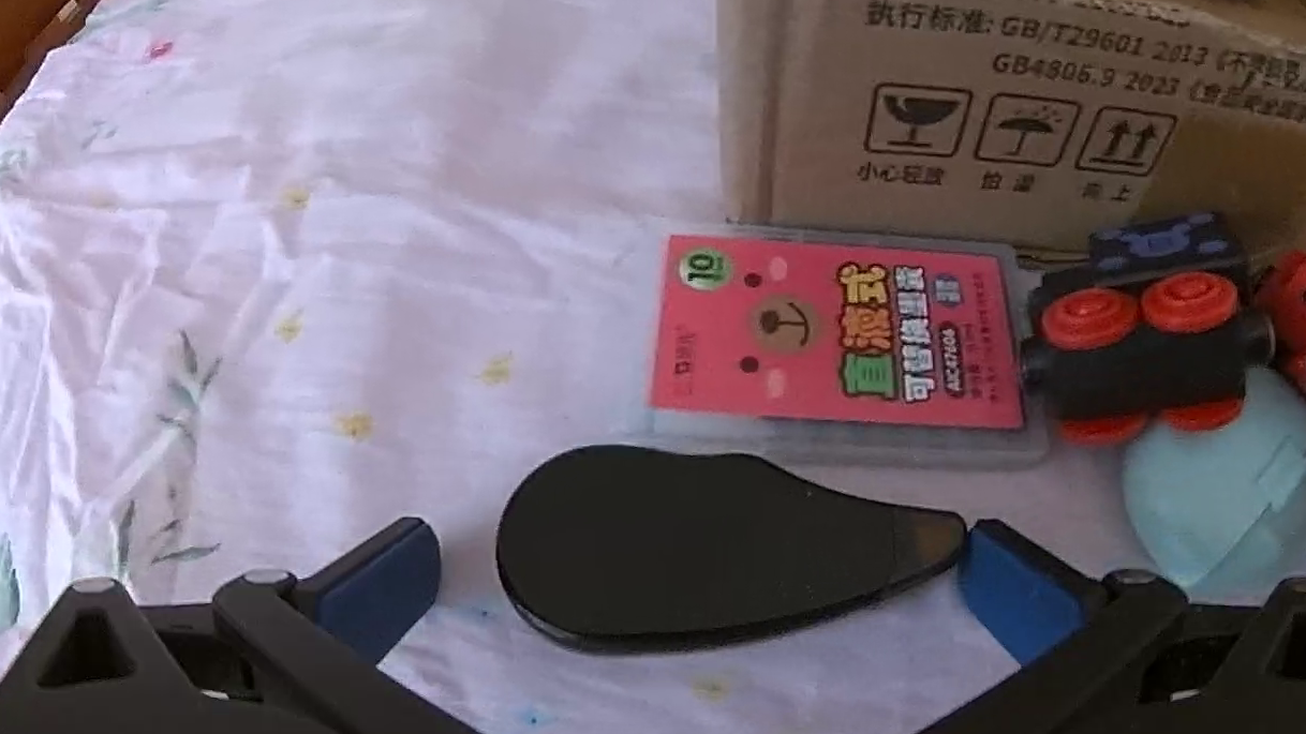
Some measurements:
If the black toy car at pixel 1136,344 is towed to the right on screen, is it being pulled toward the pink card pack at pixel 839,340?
no
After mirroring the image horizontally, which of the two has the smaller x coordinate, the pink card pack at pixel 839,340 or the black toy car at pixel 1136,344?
the black toy car
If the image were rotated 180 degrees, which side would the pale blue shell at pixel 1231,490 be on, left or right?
left
